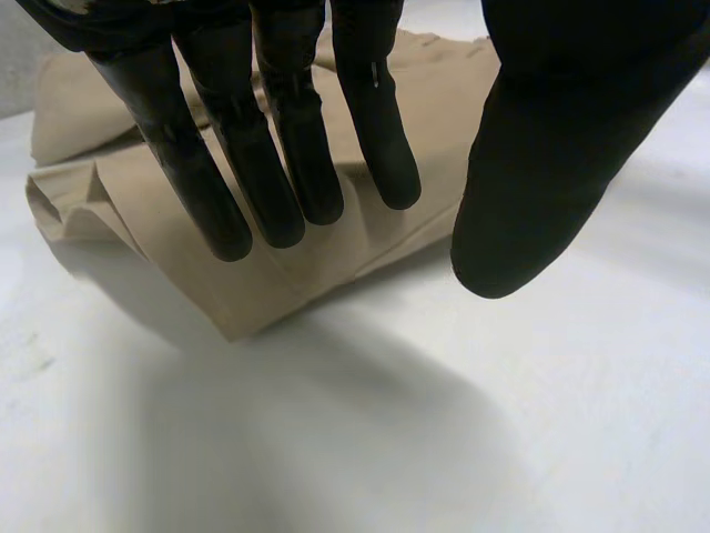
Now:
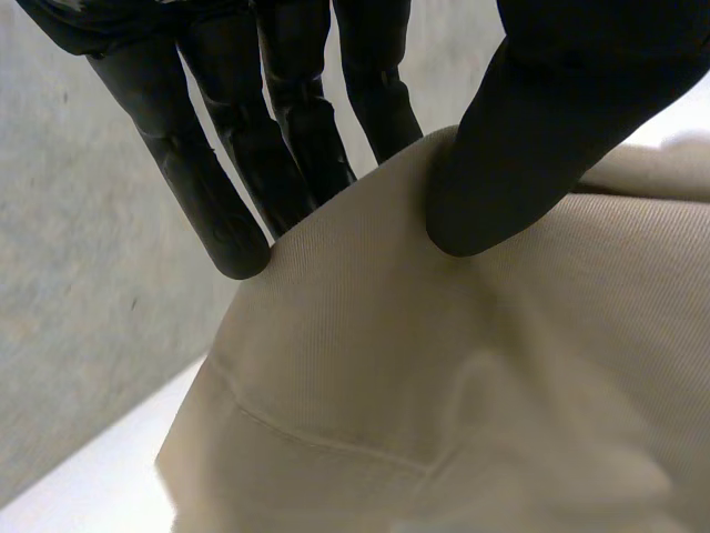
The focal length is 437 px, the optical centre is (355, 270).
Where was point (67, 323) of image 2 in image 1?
out of view
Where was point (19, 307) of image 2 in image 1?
out of view
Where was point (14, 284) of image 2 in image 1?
out of view
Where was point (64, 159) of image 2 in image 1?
out of view
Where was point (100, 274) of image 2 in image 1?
out of view
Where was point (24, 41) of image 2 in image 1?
out of view
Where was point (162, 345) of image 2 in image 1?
out of view
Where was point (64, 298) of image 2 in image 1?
out of view
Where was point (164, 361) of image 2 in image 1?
out of view
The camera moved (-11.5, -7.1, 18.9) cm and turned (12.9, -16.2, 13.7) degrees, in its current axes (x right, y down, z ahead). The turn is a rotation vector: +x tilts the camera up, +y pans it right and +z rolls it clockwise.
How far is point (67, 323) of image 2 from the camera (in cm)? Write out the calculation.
In image 1: out of view, so can't triangulate
Depth ≈ 46.2 cm
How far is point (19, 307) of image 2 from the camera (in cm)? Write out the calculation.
In image 1: out of view, so can't triangulate
Depth ≈ 44.1 cm
